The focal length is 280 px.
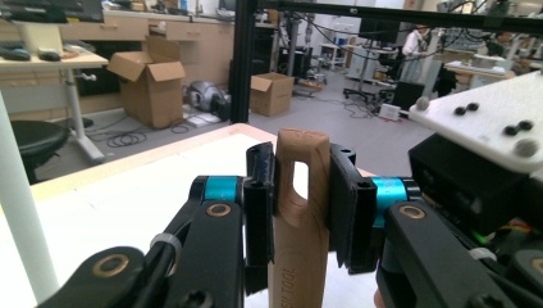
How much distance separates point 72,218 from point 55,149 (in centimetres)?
85.3

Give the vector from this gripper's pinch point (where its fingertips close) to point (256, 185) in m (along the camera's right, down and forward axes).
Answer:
(-0.014, 0.002, -0.031)

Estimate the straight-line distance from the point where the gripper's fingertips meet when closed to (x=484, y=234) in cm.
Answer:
9.4

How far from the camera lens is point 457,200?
0.434 feet

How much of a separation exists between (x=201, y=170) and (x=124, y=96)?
7.425ft

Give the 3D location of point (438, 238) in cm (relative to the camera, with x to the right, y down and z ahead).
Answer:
(3.7, 1.9, 6.2)

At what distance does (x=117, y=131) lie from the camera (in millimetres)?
2195

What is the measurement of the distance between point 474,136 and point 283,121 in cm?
264.6

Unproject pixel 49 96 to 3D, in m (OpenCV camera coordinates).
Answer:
(-1.371, -0.351, 1.699)

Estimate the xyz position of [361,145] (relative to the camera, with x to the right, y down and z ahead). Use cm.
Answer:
(77.6, -7.1, 239.6)

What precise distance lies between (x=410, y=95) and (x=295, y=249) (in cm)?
353.9

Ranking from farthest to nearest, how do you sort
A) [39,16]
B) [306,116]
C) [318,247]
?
[306,116] → [39,16] → [318,247]

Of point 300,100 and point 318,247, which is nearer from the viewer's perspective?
point 318,247

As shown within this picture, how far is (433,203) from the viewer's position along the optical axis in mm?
150

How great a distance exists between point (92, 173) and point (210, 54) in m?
2.846

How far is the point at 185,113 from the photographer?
262.7 centimetres

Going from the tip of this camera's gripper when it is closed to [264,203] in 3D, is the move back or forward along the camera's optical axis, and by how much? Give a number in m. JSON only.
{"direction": "back", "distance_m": 0.032}

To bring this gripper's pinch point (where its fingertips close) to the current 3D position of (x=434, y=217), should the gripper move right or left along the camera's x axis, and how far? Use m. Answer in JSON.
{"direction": "right", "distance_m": 0.031}

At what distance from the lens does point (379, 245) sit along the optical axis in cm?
8.4

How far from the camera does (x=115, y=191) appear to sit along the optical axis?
46.7 cm

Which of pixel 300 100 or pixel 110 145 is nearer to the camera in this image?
pixel 110 145

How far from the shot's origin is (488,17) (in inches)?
31.95

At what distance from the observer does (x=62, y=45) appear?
144.0 centimetres

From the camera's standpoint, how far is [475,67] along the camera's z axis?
2.418 meters

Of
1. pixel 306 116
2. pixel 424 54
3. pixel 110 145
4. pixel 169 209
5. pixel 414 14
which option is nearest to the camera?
pixel 169 209

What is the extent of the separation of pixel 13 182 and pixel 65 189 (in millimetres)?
301

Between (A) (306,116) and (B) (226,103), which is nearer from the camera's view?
(B) (226,103)
